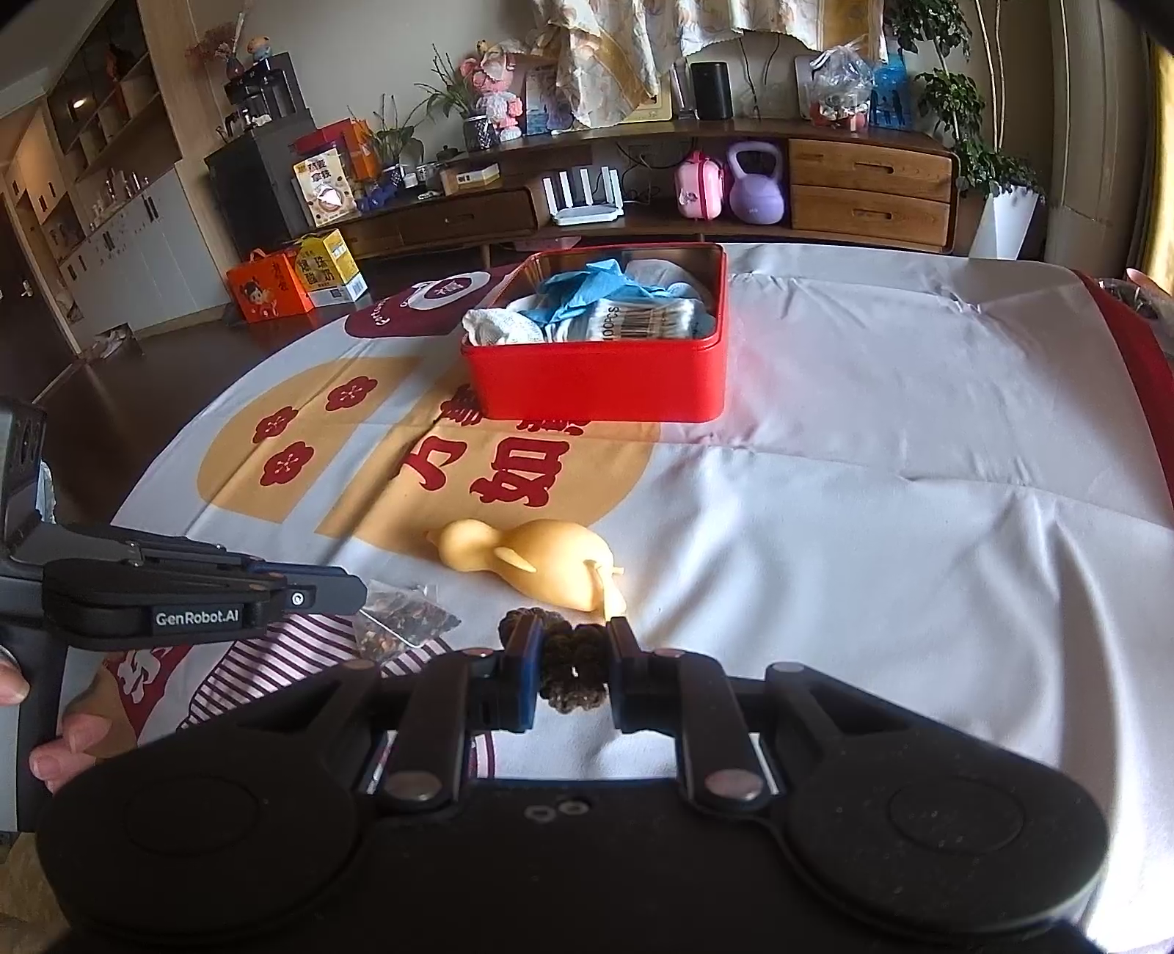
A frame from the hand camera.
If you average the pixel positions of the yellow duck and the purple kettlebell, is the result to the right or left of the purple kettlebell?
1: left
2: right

1

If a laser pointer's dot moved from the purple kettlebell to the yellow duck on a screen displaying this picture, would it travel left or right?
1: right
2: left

2

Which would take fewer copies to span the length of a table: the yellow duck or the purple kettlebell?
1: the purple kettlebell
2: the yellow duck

1

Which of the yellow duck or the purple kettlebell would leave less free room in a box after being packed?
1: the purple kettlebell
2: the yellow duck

1

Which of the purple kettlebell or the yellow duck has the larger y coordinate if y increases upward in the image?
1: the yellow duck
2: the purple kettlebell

2

